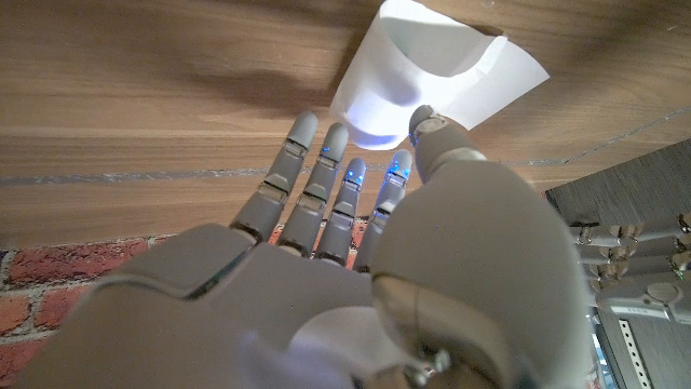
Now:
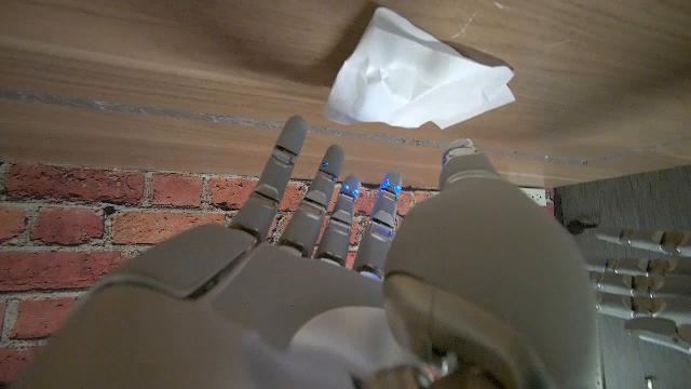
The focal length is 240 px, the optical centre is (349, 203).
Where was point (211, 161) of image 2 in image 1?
[212, 217]
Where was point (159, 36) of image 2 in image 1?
[167, 106]
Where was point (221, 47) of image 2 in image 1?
[222, 107]
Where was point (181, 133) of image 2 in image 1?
[184, 193]
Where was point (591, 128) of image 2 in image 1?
[562, 128]
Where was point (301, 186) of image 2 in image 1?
hidden
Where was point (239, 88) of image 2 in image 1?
[238, 141]
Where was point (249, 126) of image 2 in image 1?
[249, 176]
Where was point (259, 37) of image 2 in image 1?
[255, 93]
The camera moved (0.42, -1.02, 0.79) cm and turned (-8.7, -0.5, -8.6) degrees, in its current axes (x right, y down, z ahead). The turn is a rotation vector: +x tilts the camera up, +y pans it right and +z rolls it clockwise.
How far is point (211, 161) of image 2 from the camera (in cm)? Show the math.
In image 1: (212, 217)
Lens distortion: small
With the camera's turn undone = (212, 217) rotated by (8.7, 0.5, 8.6) degrees = (216, 160)
Shift in x = 216 - 211 = 5 px, too small to triangulate
Estimated depth ≈ 38.5 cm
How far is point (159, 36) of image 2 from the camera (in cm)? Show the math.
In image 1: (167, 106)
Lens distortion: small, but non-square pixels can throw off triangulation
Estimated depth ≈ 14.7 cm
